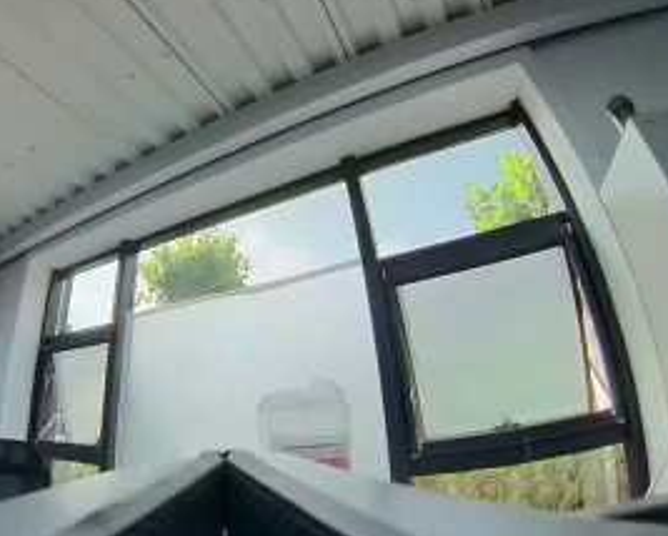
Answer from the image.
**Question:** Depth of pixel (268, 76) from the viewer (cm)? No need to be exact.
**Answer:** Roughly 179 centimeters

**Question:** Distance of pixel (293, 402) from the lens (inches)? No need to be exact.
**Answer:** Roughly 42 inches

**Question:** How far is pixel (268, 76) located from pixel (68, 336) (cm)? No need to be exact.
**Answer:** Roughly 228 centimeters

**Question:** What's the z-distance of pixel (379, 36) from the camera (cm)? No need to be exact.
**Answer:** Roughly 171 centimeters

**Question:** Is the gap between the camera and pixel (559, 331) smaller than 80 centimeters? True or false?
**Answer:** False

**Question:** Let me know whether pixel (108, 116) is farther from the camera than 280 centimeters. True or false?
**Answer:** False

